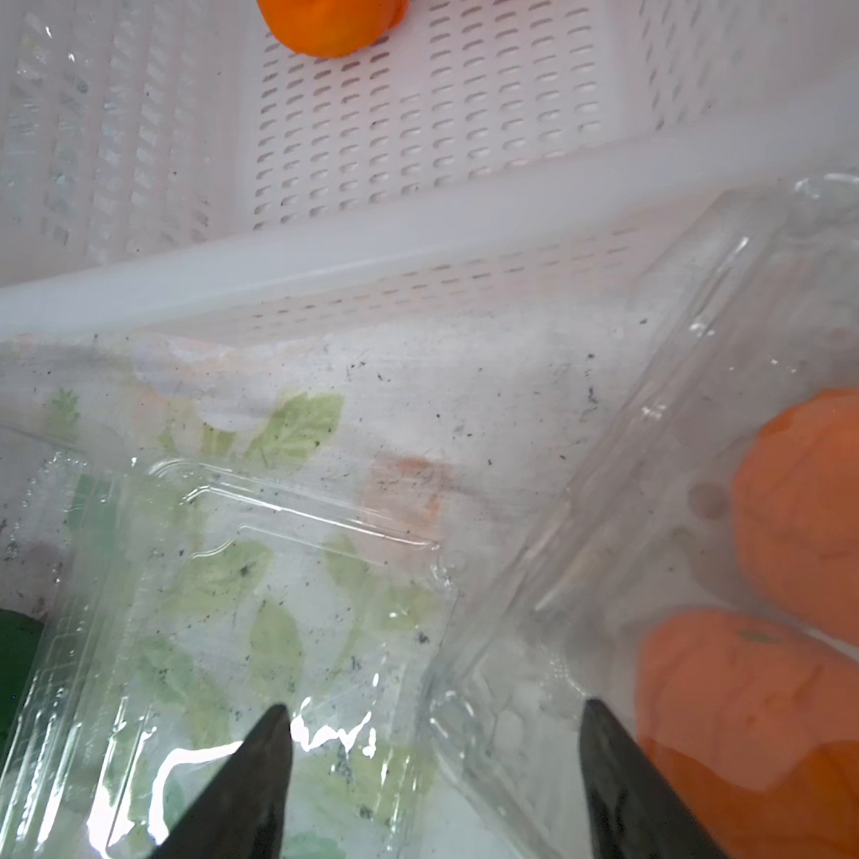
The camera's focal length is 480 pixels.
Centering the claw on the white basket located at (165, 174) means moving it 12.2 cm to the left and 9.4 cm up.
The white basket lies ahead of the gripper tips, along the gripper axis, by 18.2 cm.
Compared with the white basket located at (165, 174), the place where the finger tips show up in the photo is lower.
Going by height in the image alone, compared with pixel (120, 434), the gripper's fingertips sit lower.
